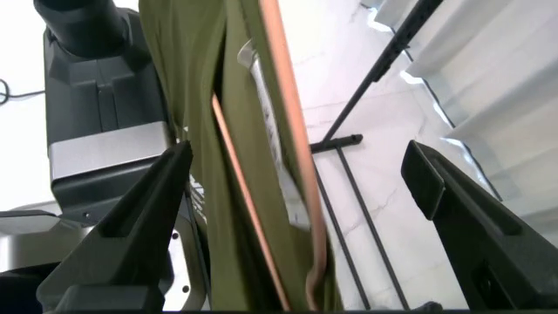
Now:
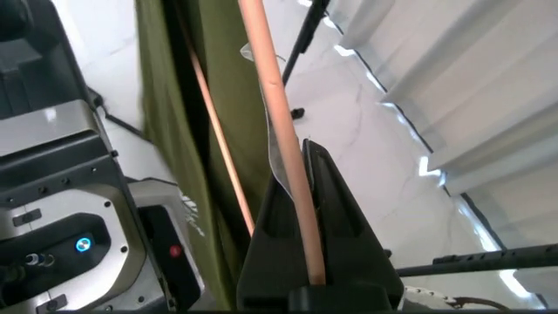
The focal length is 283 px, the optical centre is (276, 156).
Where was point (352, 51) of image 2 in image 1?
[420, 80]
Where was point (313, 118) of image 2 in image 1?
[370, 146]
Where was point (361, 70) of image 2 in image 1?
[428, 100]
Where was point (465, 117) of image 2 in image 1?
[549, 168]
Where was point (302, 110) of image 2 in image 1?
[360, 136]
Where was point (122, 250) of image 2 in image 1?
[183, 290]
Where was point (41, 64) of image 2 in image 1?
[132, 82]
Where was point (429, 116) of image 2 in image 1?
[502, 160]
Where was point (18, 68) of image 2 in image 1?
[112, 84]
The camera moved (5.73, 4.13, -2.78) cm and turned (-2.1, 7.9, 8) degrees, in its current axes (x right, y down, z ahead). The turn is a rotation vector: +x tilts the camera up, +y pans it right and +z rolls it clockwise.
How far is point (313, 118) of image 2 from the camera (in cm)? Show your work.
In image 1: (370, 146)
Lens distortion: small
Corrected for the turn = (370, 146) rotated by (2.1, -7.9, -8) degrees = (326, 126)
Disparity in x = 326 − 313 = 13 px
Pixels from centre = 326 − 276 = 50 px
Depth = (focal length × move right − pixels from centre × move ahead) ÷ disparity = (283 × 5.73 − 50 × (-2.78)) ÷ 13 = (1621.59 − (-139)) ÷ 13 = 1760.59 ÷ 13 = 135.4 cm
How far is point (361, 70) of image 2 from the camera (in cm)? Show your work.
In image 1: (428, 100)
Lens distortion: small
Corrected for the turn = (428, 100) rotated by (2.1, -7.9, -8) degrees = (373, 76)
Disparity in x = 373 − 361 = 12 px
Pixels from centre = 373 − 276 = 97 px
Depth = (focal length × move right − pixels from centre × move ahead) ÷ disparity = (283 × 5.73 − 97 × (-2.78)) ÷ 12 = (1621.59 − (-269.66)) ÷ 12 = 1891.25 ÷ 12 = 157.6 cm
